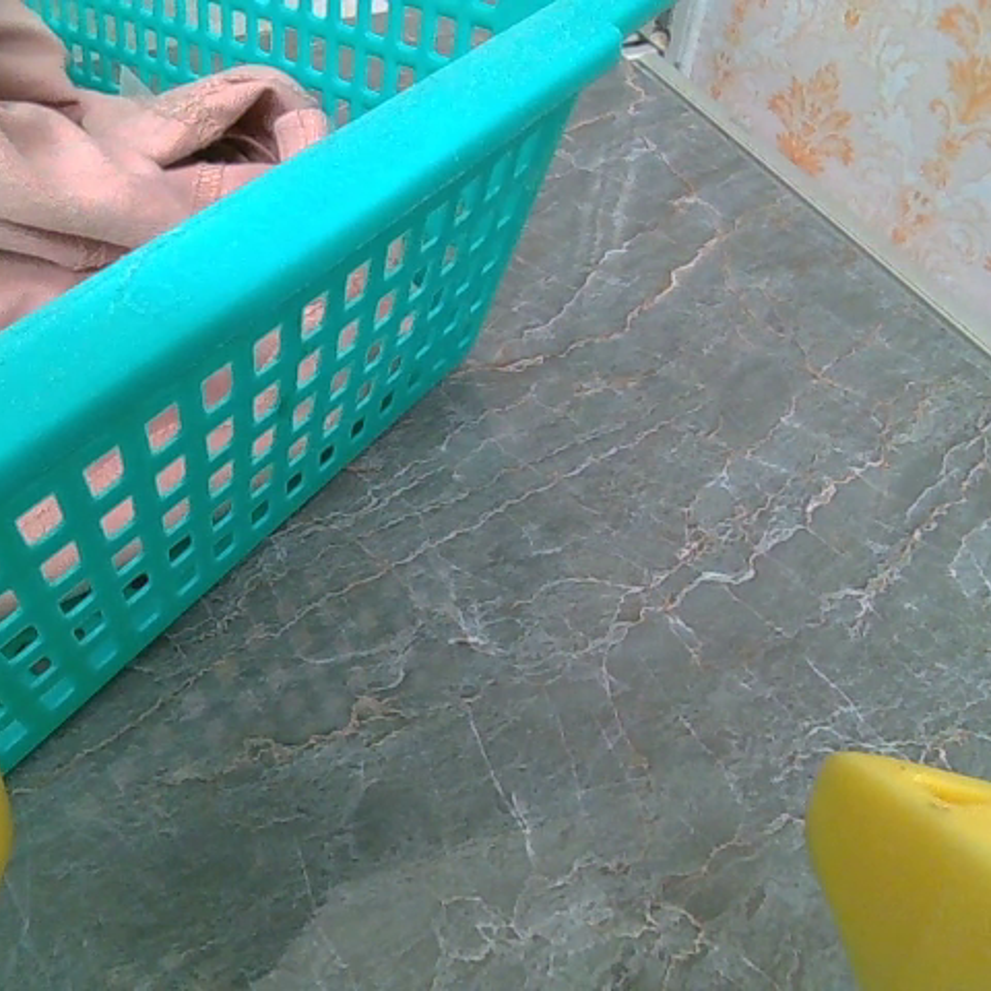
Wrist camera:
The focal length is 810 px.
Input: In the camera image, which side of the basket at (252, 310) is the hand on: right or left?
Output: right
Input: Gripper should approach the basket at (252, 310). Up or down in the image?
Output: up
